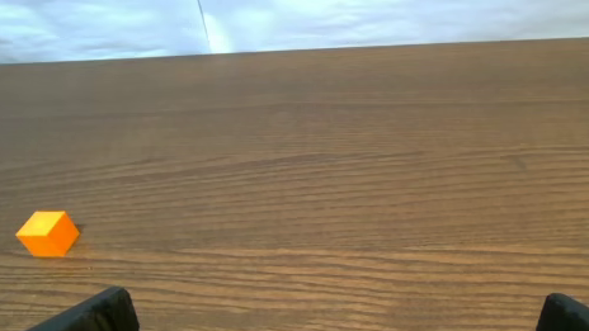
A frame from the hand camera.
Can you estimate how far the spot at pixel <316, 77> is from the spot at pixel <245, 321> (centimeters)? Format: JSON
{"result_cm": 35.6}
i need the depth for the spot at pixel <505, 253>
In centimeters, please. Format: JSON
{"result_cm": 28.6}
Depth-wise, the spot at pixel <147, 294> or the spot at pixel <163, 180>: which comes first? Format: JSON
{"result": "spot at pixel <147, 294>"}
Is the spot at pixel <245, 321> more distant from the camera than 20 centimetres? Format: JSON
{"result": true}
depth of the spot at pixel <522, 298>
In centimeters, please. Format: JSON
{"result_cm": 25.6}
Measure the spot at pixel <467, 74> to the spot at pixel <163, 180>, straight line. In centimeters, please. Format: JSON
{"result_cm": 38.0}
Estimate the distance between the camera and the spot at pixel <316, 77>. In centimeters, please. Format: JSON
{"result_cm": 54.9}
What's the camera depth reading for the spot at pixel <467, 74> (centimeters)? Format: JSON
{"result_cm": 51.0}
